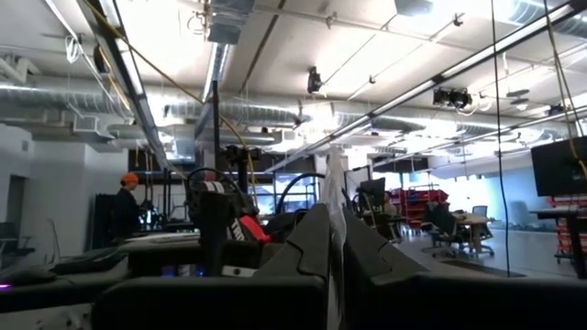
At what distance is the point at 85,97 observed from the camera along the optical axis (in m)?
3.91

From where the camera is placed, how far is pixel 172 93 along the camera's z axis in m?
4.10

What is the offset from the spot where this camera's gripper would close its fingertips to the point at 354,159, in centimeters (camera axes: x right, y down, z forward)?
(108.6, -13.5, 549.3)

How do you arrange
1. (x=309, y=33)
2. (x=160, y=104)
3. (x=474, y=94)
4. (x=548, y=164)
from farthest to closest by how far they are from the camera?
1. (x=474, y=94)
2. (x=160, y=104)
3. (x=309, y=33)
4. (x=548, y=164)

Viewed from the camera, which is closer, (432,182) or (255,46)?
(255,46)

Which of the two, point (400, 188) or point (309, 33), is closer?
point (309, 33)

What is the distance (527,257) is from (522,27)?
3.09 meters

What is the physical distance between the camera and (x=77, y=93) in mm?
3834

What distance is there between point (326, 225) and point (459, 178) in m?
5.77

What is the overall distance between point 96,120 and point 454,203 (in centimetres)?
598.7

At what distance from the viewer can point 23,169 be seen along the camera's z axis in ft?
16.06

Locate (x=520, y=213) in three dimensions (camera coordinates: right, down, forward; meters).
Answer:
(3.493, 0.731, 4.589)

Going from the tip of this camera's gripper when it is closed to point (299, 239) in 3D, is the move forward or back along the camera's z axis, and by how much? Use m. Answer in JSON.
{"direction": "back", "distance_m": 0.034}

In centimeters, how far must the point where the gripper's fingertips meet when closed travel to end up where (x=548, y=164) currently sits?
290.0

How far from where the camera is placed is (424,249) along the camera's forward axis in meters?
4.92

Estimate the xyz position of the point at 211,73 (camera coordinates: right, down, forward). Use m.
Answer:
(-1.006, -1.099, 3.535)

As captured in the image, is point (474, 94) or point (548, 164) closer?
point (548, 164)

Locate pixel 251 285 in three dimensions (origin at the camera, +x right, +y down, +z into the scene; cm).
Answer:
(-0.5, 1.4, 3.6)

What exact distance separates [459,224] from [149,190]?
5.14m

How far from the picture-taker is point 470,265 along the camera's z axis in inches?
162.51

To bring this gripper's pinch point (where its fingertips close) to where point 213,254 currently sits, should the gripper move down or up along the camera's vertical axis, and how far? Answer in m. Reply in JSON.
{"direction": "down", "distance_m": 0.131}

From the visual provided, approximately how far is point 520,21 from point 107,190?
243.50 inches

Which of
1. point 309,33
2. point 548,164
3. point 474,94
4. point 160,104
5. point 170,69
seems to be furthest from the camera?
point 474,94

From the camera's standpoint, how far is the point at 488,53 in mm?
2846

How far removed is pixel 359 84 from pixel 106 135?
404.5 cm

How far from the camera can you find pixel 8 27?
3.11 meters

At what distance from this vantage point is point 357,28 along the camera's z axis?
3.24 meters
